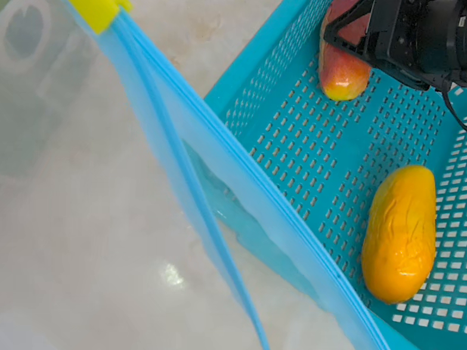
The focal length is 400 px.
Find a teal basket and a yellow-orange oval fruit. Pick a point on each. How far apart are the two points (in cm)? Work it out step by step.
Teal basket: at (325, 148), depth ≈ 39.4 cm
Yellow-orange oval fruit: at (397, 257), depth ≈ 33.3 cm
Offset in the image plane ≈ 10.1 cm
Depth offset = 39.4 - 33.3 = 6.1 cm
Straight-line distance = √(offset in the image plane² + depth offset²) = √(10.1² + 6.1²) = 11.8 cm
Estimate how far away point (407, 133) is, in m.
0.45
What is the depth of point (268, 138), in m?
0.37
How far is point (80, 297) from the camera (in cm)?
28.3
